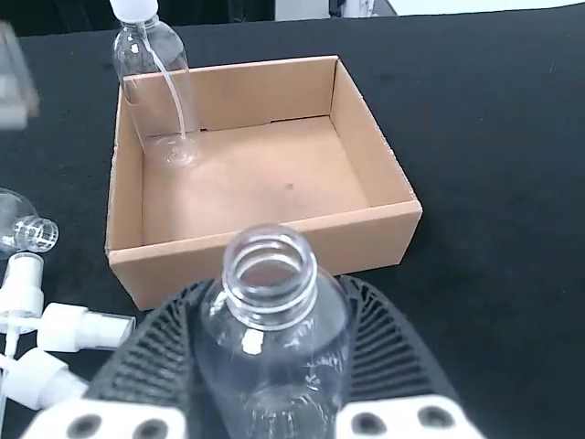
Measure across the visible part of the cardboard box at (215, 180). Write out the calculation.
True span ≈ 14.7 cm
Opposite edges: (109, 199), (390, 150)
Apparent span = sqrt((390 - 109)^2 + (199 - 150)^2) = 285 px
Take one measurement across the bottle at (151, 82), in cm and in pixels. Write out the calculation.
True span ≈ 3.9 cm
Opposite edges: (122, 87), (189, 76)
Apparent span = sqrt((189 - 122)^2 + (87 - 76)^2) = 68 px
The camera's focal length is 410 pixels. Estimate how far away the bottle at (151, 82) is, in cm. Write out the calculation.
Distance = focal length * true span / apparent span = 410 * 3.9 / 68 = 23.5 cm
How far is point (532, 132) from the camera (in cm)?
30.0
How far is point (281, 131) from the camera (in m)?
0.297
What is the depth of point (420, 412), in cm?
7.7
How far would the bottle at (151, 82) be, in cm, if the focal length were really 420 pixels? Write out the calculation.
Distance = focal length * true span / apparent span = 420 * 3.9 / 68 = 24.1 cm
